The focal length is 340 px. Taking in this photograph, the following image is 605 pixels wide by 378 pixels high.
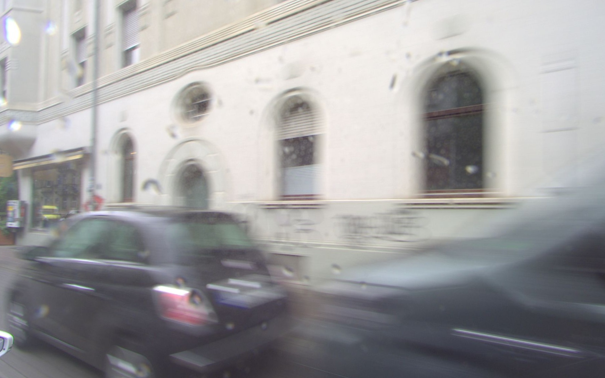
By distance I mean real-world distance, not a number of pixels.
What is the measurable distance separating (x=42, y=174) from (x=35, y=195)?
54.2 inches

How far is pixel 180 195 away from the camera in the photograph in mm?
8894

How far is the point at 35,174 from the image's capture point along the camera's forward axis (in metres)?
14.1

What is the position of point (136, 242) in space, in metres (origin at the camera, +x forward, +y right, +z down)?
(2.78, -1.36, 0.42)

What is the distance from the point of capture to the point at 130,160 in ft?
35.0

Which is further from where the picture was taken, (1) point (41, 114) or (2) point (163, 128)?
(1) point (41, 114)

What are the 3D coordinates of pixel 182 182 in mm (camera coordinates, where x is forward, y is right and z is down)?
(8848, -3131, -149)

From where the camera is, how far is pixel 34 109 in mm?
13785

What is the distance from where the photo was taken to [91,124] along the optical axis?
11444 millimetres

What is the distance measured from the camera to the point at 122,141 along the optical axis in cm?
1060

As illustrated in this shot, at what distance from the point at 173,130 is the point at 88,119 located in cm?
468

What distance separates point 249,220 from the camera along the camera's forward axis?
283 inches

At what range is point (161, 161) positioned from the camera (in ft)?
29.9

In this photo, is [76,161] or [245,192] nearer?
[245,192]

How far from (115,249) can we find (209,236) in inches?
36.2

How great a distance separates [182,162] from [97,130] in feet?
14.8

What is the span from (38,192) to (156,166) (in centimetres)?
854

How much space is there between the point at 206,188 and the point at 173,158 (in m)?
1.21

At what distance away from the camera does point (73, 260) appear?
3168 mm

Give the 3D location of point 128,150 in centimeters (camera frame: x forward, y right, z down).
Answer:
(1090, -553, -115)

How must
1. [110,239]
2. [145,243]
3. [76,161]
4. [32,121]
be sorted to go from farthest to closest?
[32,121] → [76,161] → [110,239] → [145,243]

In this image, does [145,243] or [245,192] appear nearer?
[145,243]

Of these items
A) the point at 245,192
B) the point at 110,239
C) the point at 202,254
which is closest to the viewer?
the point at 110,239
